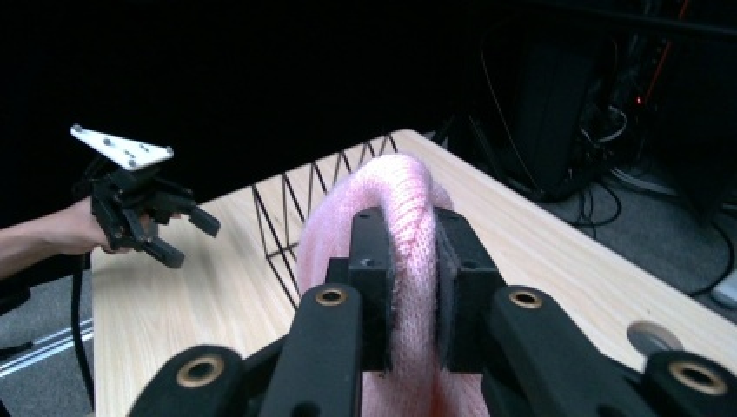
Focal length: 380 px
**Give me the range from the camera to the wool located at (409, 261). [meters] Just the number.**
0.086

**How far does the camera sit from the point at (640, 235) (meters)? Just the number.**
1.435

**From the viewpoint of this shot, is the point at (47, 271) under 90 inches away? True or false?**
true

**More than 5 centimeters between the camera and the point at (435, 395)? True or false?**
true

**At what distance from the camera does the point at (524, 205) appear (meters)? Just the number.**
0.576

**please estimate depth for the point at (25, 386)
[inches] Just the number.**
43.4

